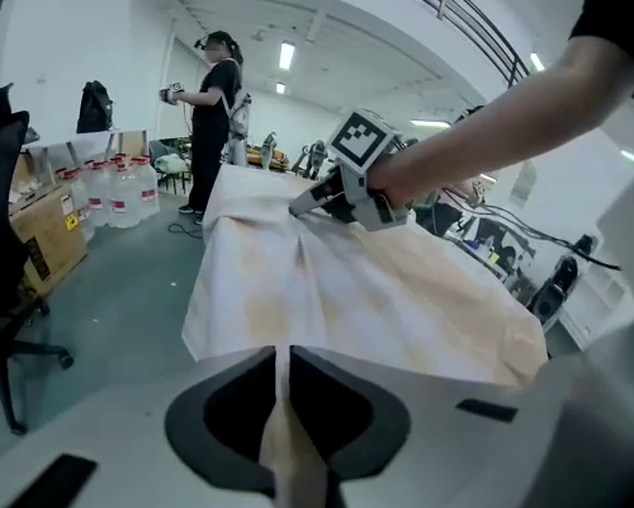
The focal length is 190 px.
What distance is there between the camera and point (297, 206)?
1.052 feet

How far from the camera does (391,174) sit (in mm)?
241

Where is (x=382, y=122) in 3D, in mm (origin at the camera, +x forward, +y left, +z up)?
(220, -90, 169)

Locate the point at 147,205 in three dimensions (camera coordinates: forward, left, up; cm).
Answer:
(128.5, 150.5, 45.1)

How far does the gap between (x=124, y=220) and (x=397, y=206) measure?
1.88 meters

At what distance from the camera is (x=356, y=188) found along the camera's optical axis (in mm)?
267

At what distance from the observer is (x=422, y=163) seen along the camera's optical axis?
8.44 inches

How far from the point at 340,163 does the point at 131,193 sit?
174.5cm

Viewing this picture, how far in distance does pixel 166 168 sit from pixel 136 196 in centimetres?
132.6

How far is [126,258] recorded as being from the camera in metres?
0.93

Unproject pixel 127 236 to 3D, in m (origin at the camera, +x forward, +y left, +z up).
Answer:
(1.073, 1.495, 0.138)

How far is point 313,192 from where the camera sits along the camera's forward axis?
0.999 feet

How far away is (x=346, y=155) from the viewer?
0.24m

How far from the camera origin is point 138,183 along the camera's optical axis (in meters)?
1.11

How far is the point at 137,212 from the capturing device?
118.6 centimetres
